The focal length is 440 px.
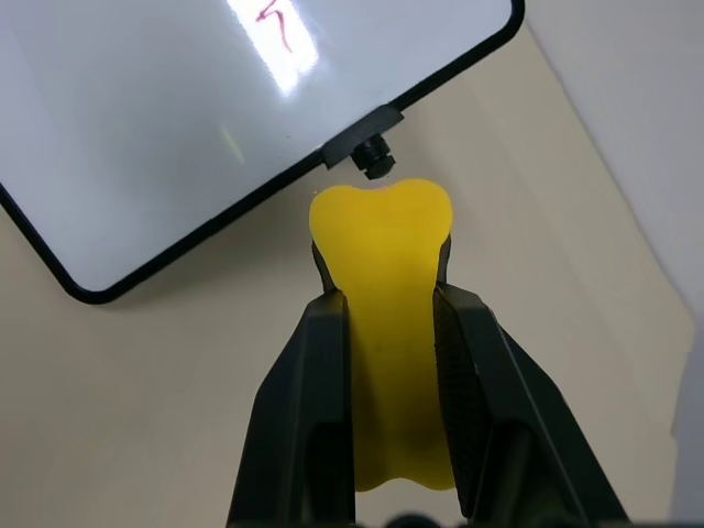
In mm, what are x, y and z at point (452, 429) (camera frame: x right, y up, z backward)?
(19, -29, -77)

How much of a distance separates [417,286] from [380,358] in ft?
0.061

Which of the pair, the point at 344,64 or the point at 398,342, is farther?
the point at 344,64

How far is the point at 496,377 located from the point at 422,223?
0.047 m

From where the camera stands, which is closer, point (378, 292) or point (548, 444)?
point (548, 444)

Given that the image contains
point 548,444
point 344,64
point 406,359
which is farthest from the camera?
point 344,64

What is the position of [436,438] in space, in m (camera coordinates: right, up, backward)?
(0.018, -0.035, -0.086)

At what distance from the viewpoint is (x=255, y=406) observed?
0.217 ft

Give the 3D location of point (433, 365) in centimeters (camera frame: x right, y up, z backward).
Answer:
(1.8, -2.1, -9.0)

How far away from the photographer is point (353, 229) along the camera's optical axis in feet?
0.335

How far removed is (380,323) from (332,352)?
0.082 ft

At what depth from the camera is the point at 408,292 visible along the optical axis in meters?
0.097

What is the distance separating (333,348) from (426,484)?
0.127ft

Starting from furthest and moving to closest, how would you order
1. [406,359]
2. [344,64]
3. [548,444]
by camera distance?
1. [344,64]
2. [406,359]
3. [548,444]

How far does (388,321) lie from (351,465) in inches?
1.37

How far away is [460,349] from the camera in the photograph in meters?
0.073

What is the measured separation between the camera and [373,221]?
103mm

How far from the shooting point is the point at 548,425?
0.061m

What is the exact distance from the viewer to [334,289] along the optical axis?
9.6 centimetres

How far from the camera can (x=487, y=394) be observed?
0.063 metres

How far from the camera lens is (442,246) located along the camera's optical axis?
104 mm
